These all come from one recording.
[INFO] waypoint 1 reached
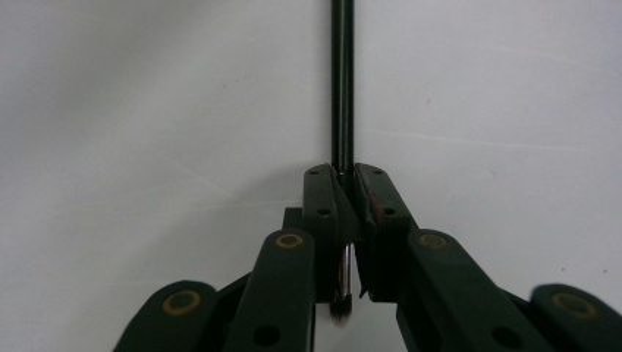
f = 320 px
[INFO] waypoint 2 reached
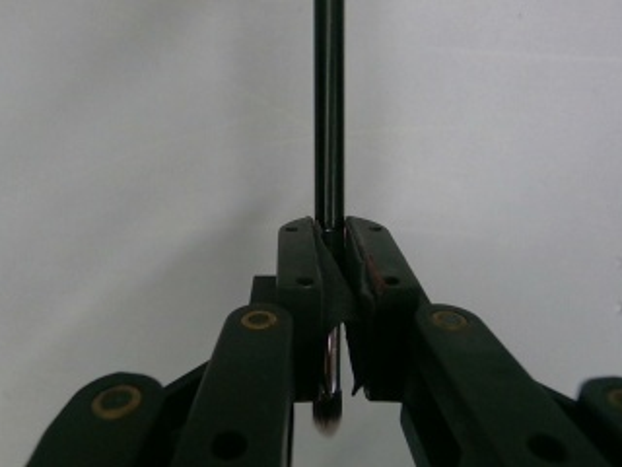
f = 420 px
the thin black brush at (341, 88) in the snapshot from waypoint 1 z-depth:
11 cm
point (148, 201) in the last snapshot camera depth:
13 cm
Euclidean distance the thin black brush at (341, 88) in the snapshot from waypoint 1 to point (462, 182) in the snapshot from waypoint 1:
6 cm
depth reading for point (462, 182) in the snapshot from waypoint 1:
11 cm
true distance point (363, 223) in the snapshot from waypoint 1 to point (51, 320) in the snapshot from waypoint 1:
11 cm
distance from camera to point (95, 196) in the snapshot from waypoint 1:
10 cm
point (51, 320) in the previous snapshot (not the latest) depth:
11 cm
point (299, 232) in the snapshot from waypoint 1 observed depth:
7 cm
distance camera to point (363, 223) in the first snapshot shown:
8 cm
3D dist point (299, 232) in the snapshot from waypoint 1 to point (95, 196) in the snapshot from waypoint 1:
7 cm
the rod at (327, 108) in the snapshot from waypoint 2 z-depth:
9 cm
